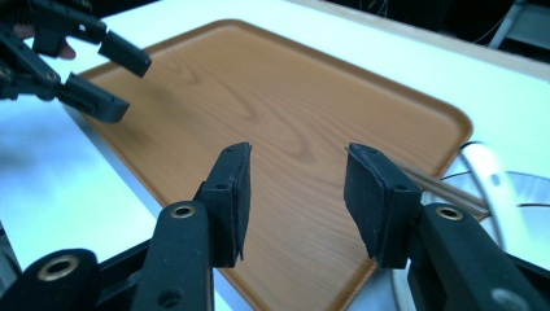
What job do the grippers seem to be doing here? It isn't clear, but two grippers are positioned around a tray on a table, perhaps about to move it or put something on it.
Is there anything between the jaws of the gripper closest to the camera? No, nothing
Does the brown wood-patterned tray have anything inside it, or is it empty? It looks empty
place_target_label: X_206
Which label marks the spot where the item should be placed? X_206
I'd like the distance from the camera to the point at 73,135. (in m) Roughly 0.279 metres.
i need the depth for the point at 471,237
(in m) Roughly 0.060 metres.
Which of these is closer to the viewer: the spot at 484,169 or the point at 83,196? The spot at 484,169.
